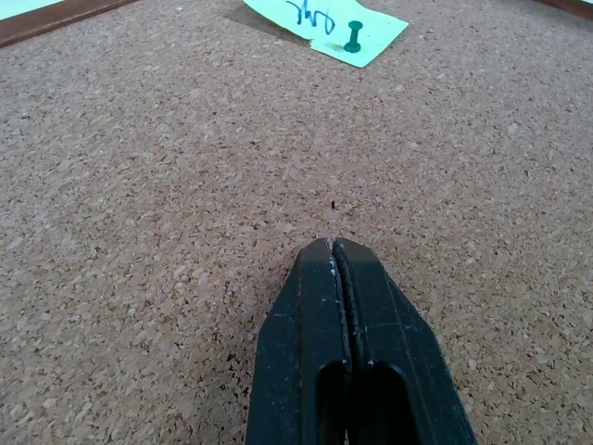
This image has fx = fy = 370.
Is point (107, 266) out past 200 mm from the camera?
no
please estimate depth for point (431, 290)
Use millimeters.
101
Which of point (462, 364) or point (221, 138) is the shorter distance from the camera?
point (462, 364)
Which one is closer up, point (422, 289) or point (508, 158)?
point (422, 289)
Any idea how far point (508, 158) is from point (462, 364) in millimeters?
83
